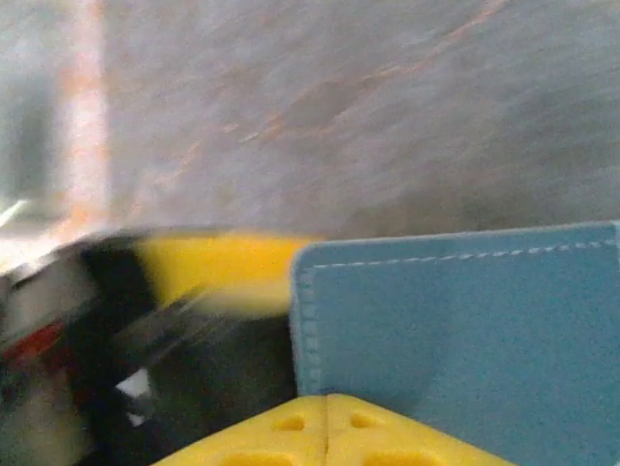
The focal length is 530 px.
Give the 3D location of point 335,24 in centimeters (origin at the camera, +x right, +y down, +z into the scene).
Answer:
(0.9, -6.9, 17.2)

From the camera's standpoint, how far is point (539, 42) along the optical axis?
0.360ft

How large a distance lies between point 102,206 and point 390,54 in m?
0.480

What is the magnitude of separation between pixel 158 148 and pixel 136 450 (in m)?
0.281

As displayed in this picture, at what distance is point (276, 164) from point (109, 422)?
12.8cm

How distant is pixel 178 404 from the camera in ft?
0.327

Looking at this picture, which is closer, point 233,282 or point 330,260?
point 330,260

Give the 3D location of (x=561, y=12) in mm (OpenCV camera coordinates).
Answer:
(52, -45, 105)

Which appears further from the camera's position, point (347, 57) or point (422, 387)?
point (347, 57)

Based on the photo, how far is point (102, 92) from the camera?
0.502 m

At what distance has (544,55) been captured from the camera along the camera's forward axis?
4.30 inches

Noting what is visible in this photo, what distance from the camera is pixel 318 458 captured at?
6.9cm

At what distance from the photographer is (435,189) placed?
142 millimetres

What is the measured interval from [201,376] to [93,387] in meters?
0.033

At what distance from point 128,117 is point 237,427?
39.1 centimetres

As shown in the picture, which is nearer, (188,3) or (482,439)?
(482,439)

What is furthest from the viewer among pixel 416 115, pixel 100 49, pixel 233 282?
pixel 100 49

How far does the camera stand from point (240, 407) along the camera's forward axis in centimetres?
9.6

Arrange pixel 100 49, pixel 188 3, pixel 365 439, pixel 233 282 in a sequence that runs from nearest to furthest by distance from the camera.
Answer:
pixel 365 439 → pixel 233 282 → pixel 188 3 → pixel 100 49

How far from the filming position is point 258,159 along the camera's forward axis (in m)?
0.232

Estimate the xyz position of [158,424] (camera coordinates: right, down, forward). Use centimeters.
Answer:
(-2.9, 3.7, 10.4)

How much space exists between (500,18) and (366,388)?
0.087 m

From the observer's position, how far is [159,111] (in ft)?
1.150
